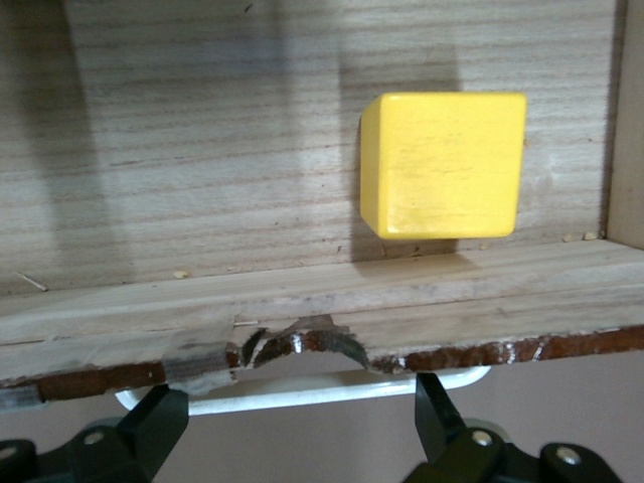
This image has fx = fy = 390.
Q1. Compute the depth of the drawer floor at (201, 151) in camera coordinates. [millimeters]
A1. 193 millimeters

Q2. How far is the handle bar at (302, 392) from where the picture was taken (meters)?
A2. 0.192 meters

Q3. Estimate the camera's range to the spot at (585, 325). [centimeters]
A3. 13.0 centimeters

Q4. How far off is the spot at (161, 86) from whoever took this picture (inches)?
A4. 7.3 inches

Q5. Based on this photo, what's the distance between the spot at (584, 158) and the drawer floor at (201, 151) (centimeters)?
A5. 20.0 centimeters

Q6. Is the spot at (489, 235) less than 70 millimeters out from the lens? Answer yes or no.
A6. no

